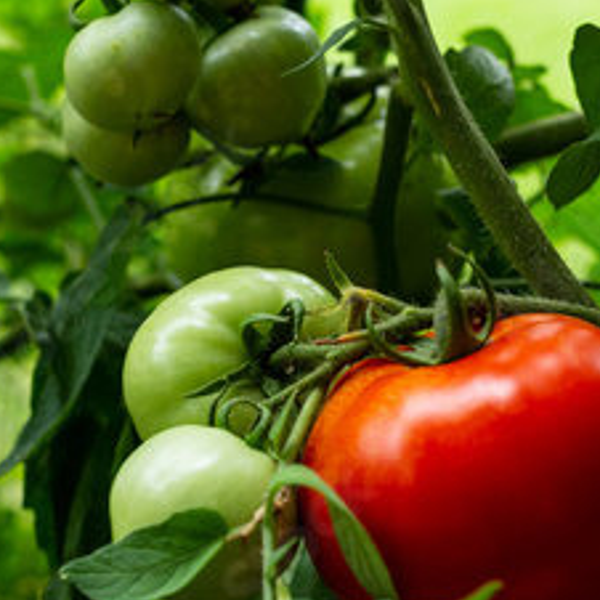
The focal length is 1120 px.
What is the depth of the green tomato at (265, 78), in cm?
37.7
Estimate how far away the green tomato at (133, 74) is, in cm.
34.4
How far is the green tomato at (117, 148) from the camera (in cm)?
39.3
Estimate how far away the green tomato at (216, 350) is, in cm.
32.4
